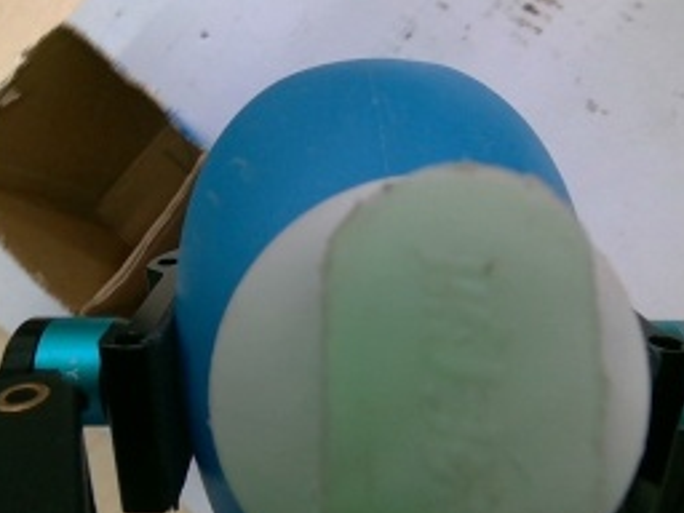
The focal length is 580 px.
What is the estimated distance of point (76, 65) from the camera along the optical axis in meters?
0.288

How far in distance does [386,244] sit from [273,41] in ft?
1.311

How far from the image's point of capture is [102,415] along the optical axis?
81mm

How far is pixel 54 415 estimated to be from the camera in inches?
2.60

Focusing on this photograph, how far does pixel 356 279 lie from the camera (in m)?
0.060

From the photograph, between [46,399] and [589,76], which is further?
[589,76]

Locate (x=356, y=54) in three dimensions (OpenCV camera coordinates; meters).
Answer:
(0.010, -0.145, 0.421)

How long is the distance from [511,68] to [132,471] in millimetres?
400

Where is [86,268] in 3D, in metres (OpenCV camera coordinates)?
(-0.143, 0.007, 0.317)

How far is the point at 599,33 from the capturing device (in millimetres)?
412

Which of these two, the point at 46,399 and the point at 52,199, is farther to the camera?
the point at 52,199

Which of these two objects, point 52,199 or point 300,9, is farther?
point 300,9

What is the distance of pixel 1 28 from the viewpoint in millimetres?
452

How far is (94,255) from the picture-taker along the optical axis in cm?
34.3

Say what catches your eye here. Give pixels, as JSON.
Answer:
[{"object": "white cap", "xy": [420, 386]}]

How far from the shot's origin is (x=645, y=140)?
41.0 cm

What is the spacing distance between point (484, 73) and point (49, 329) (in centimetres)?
38.8

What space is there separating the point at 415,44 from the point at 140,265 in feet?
0.856
